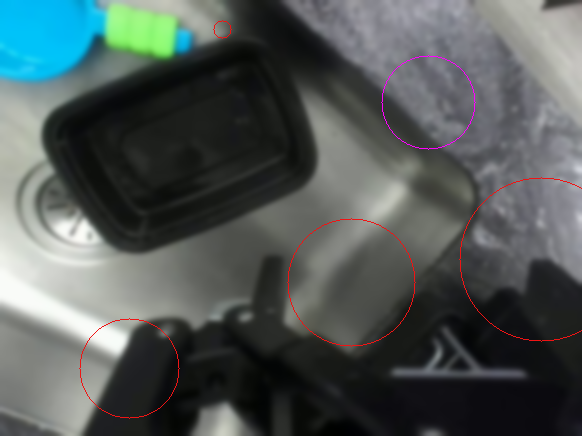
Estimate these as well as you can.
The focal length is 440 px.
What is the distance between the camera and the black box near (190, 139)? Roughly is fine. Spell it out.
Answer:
Forty-five centimetres.
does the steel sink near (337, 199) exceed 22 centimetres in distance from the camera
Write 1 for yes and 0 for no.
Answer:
1
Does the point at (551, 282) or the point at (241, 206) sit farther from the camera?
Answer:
The point at (241, 206).
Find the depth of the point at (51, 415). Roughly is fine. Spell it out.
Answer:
Forty-three centimetres.
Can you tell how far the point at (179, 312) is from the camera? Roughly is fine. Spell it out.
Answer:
Fifty-two centimetres.
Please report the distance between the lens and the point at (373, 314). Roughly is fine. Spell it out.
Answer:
Forty-three centimetres.
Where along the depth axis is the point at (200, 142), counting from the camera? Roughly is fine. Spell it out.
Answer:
Forty-five centimetres.
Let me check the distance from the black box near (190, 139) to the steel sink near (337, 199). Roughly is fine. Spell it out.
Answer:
Seventeen centimetres.
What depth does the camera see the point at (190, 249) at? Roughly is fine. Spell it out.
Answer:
Forty-nine centimetres.
